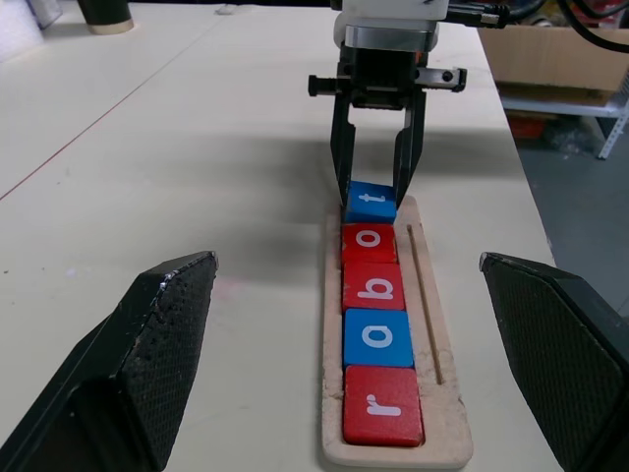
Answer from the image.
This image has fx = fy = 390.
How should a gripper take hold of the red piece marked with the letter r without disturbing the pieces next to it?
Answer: Grip it gently by its two exposed sides and lift it straight up.
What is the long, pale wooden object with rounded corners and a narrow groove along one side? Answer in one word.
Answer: Tray
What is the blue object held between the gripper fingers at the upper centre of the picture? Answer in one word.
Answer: Block
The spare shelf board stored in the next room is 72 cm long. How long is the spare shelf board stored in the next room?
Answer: 72 cm
Out of point <380, 193> and the wooden tray located at <432, 295>, which one is the farther away?
Answer: point <380, 193>
